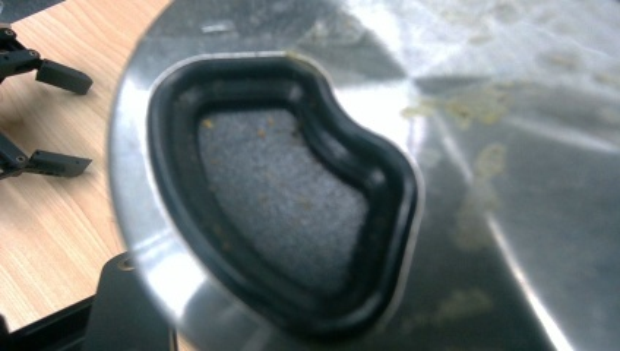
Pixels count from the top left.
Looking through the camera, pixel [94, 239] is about 258 mm away.
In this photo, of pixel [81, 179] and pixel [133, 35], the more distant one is pixel [133, 35].
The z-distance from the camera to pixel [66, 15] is 370 mm.
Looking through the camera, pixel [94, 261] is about 251 mm away.
